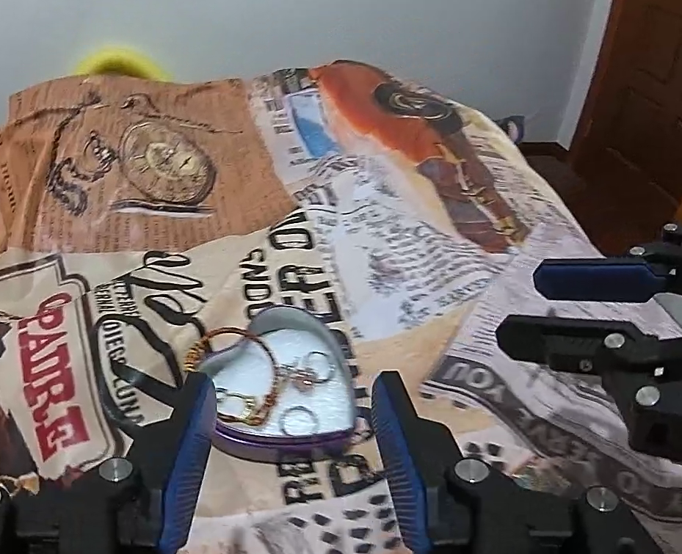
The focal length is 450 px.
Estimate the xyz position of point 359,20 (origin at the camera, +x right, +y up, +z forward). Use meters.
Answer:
(0.080, 0.861, 1.343)

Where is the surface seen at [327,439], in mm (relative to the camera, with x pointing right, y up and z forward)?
(-7, -91, 243)

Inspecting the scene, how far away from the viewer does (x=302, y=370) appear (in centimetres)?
27.5

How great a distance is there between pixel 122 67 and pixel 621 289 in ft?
4.47

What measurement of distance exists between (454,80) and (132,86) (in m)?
1.42

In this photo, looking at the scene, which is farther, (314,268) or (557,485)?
(314,268)

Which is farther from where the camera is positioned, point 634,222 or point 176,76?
point 634,222

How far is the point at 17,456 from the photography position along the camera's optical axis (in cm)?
20.6

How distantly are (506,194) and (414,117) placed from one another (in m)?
0.21

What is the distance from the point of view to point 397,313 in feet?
1.14

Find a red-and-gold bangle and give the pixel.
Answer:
(269,401)

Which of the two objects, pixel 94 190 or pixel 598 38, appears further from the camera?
pixel 598 38

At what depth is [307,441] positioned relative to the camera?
24.1cm

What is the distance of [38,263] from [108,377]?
23.4 centimetres

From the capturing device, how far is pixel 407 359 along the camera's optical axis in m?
0.31

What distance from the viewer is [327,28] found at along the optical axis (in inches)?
52.25

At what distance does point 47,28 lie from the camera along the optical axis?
36.81 inches

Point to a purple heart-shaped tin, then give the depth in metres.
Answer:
[332,435], 0.240 metres

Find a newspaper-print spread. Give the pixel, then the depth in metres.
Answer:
(442, 254), 0.383 metres

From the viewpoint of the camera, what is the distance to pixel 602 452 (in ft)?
0.77
